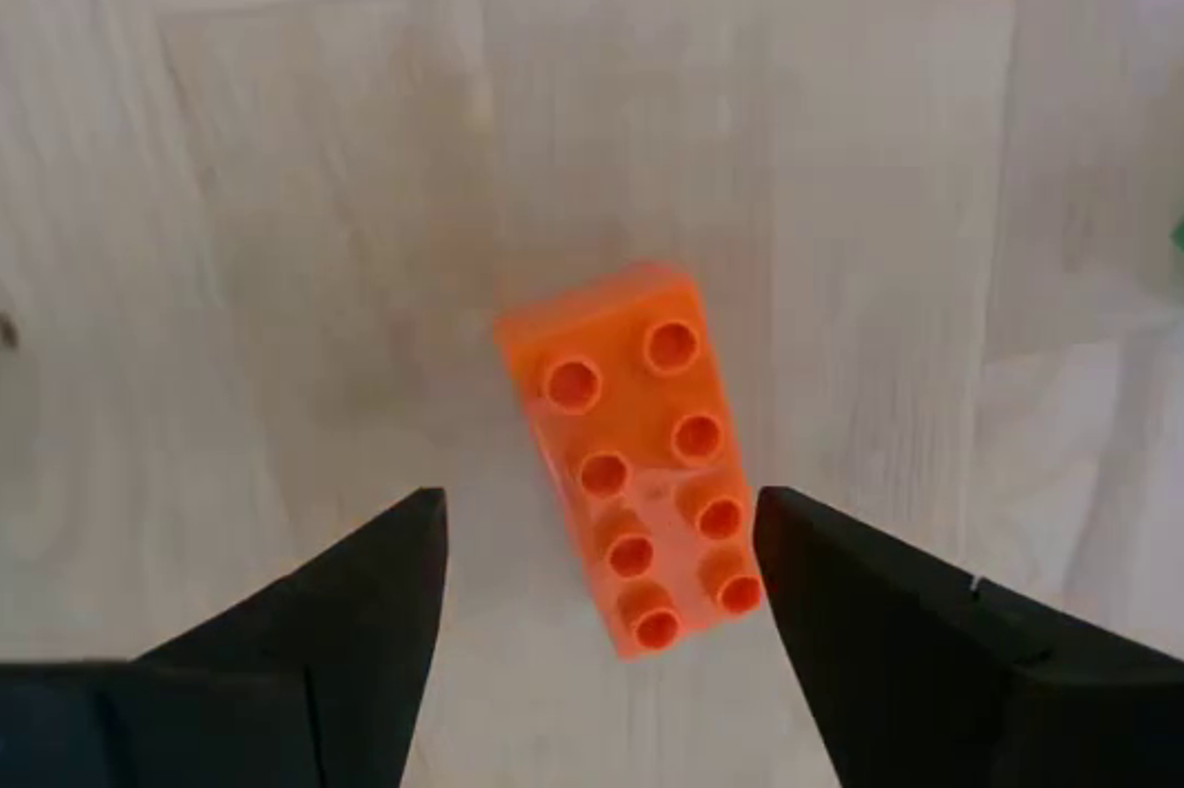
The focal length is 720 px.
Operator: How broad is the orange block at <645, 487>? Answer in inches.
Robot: around 1.1 in
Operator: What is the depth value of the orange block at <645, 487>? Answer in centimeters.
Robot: around 11.3 cm
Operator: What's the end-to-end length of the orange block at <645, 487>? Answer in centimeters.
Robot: around 6.2 cm
